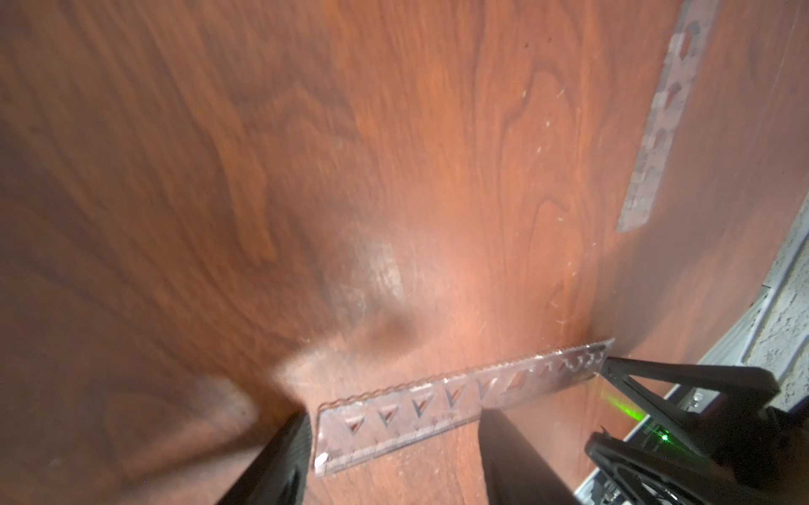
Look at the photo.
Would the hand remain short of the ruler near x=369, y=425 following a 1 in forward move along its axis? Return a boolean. False
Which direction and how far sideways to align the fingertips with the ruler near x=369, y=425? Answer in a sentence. Measured left/right from the fingertips, the ruler near x=369, y=425 sits 12 mm left.
